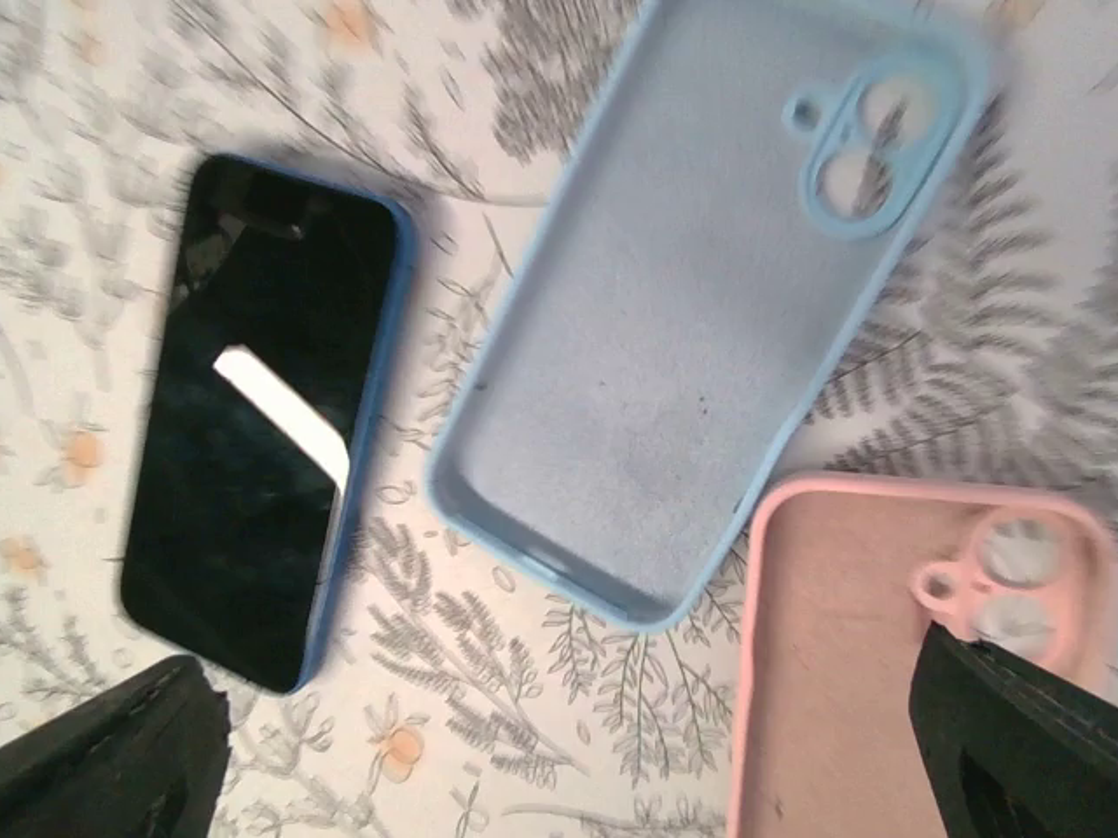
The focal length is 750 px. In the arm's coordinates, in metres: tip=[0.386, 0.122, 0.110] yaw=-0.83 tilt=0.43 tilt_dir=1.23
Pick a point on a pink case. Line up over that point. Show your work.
Pink case: at (855, 536)
Going straight down, the gripper lands at: (669, 532)
Gap right in the picture ≈ 0.045 m
Gap up in the picture ≈ 0.001 m
Picture right, in the arm's axes = (cos(yaw), sin(yaw)) = (cos(-0.83), sin(-0.83)) = (0.675, -0.738)
Picture up, in the arm's axes = (-sin(yaw), cos(yaw)) = (0.738, 0.675)
Move = gap right × picture right + gap up × picture up = 0.045 × (0.675, -0.738) + 0.001 × (0.738, 0.675) = (0.031, -0.033) m
Goal = tip + move = (0.386, 0.122) + (0.031, -0.033) = (0.417, 0.089) m
Length of the move = √(0.031² + (-0.033)²) = 0.045 m
Lined up before moving (within 0.02 m)? 0.045 ≥ 0.02, so no
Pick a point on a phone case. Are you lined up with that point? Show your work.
Phone case: at (710, 262)
Going straight down, the gripper lands at: (669, 532)
Gap right in the picture ≈ 0.010 m
Gap up in the picture ≈ 0.066 m
Picture right, in the arm's axes = (cos(yaw), sin(yaw)) = (cos(-0.83), sin(-0.83)) = (0.675, -0.738)
Picture up, in the arm's axes = (-sin(yaw), cos(yaw)) = (0.738, 0.675)
Move = gap right × picture right + gap up × picture up = 0.010 × (0.675, -0.738) + 0.066 × (0.738, 0.675) = (0.055, 0.037) m
Goal = tip + move = (0.386, 0.122) + (0.055, 0.037) = (0.441, 0.159) m
Length of the move = √(0.055² + 0.037²) = 0.066 m
Lined up (within 0.02 m)? 0.066 ≥ 0.02, so no
